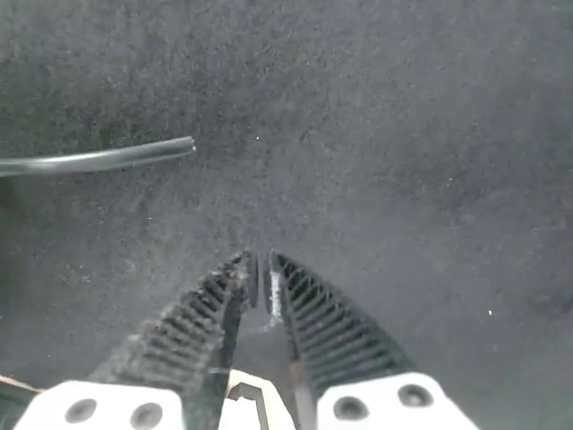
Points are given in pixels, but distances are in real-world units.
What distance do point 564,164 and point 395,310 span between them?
0.11 meters

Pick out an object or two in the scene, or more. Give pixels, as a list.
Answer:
- black cable (135, 157)

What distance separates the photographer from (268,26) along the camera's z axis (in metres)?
0.17

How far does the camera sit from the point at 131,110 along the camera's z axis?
0.591ft

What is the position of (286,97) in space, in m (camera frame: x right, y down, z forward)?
(0.000, -0.052, 0.180)

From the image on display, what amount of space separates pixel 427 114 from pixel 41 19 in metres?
0.17

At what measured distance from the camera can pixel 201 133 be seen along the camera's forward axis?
0.18 meters

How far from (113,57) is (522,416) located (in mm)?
292

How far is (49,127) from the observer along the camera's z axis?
0.18 m

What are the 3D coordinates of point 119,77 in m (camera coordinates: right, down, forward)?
(-0.072, -0.059, 0.176)

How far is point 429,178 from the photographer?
19.5 cm

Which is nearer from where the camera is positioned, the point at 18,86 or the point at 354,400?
the point at 354,400

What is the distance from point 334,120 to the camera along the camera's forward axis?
0.18m

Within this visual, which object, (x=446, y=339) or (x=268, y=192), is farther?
(x=446, y=339)

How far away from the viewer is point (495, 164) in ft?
0.63

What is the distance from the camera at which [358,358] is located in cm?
8.7

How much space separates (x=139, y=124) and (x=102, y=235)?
0.191 ft

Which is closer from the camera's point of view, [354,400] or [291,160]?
[354,400]
